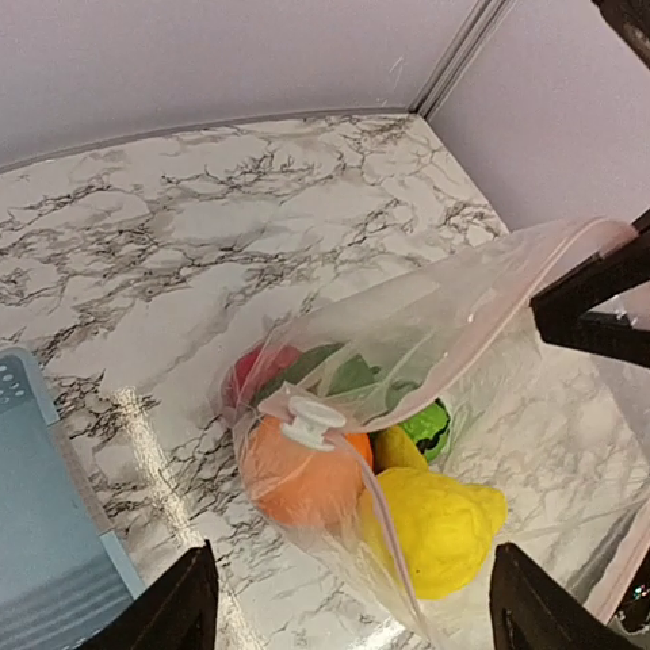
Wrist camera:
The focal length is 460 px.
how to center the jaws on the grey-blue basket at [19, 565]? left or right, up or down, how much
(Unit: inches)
left 10.1, then down 7.3
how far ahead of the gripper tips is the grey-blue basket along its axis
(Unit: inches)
3.9
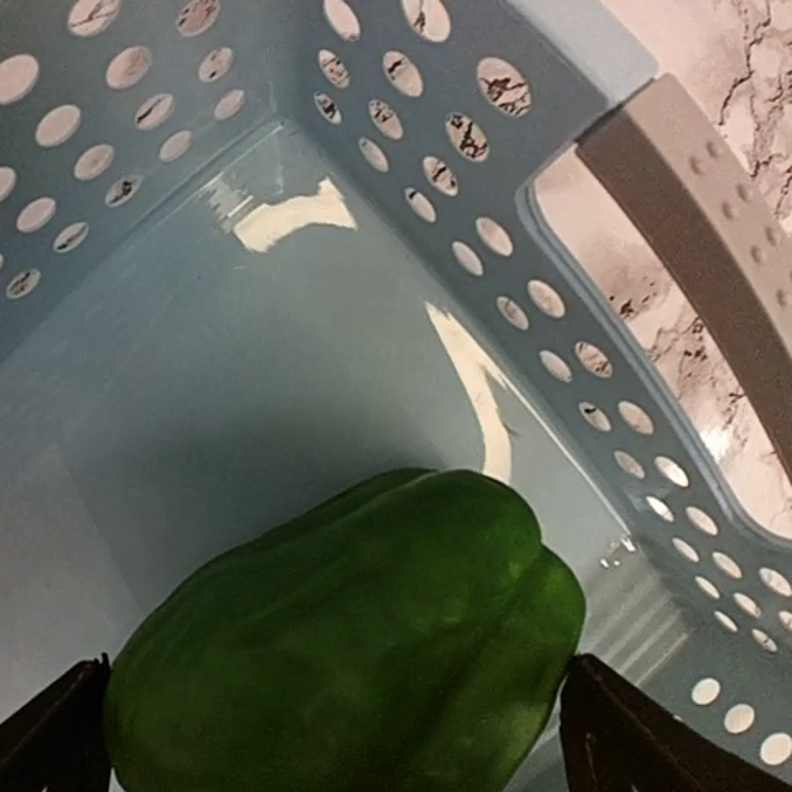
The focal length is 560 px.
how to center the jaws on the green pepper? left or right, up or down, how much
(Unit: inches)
right 0.3, then up 0.8
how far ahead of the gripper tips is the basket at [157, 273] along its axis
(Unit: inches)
2.7
